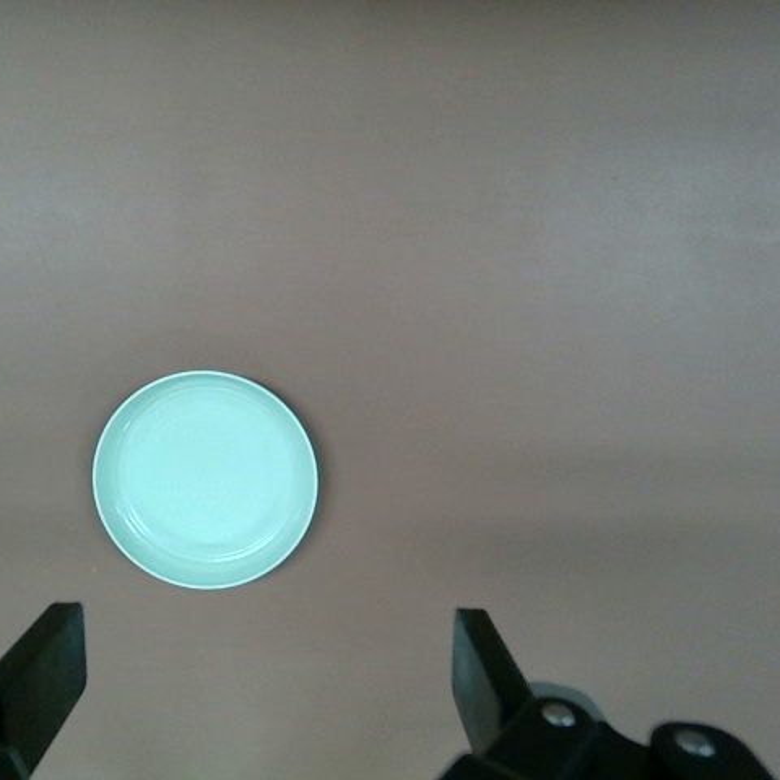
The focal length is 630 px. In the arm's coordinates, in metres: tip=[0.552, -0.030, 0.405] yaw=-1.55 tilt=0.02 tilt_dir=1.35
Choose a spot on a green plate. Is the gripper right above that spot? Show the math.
Green plate: pixel (205, 478)
Where the gripper would land: (309, 408)
Gap right in the picture: about -0.096 m
Gap up in the picture: about -0.062 m
Picture right, in the arm's axes = (cos(yaw), sin(yaw)) = (cos(-1.55), sin(-1.55)) = (0.021, -1.000)
Picture up, in the arm's axes = (-sin(yaw), cos(yaw)) = (1.000, 0.021)
Move = gap right * picture right + gap up * picture up = -0.096 * (0.021, -1.000) + (-0.062) * (1.000, 0.021) = (-0.064, 0.095) m
Target = tip + move = (0.552, -0.030) + (-0.064, 0.095) = (0.488, 0.065) m
Distance to move = sqrt((-0.064)^2 + 0.095^2) = 0.115 m
Lined up (within 0.02 m)? 0.115 >= 0.02, so no
